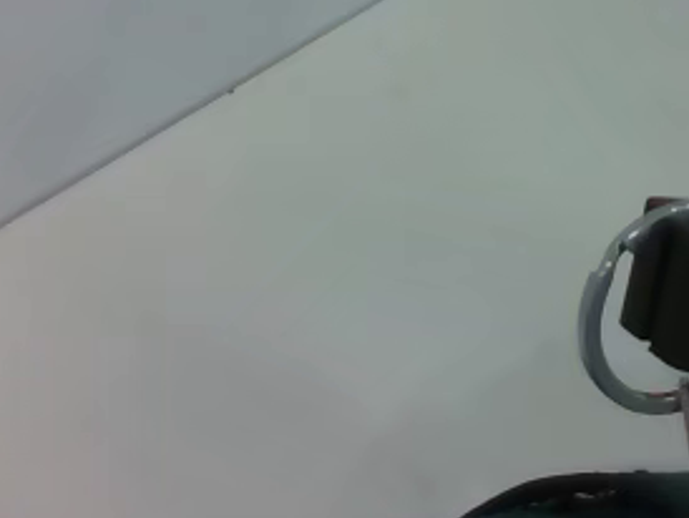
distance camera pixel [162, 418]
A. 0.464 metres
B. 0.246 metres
A. 0.464 metres
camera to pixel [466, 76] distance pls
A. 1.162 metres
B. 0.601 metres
B. 0.601 metres
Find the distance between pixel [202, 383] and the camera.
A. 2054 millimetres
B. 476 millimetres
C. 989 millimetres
B. 476 millimetres
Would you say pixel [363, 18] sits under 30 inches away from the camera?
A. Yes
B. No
A. Yes
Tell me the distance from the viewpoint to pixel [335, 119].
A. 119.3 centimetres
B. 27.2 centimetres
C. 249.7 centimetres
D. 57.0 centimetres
D. 57.0 centimetres
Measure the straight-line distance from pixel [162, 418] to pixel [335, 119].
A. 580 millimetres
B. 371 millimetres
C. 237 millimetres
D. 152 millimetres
D. 152 millimetres
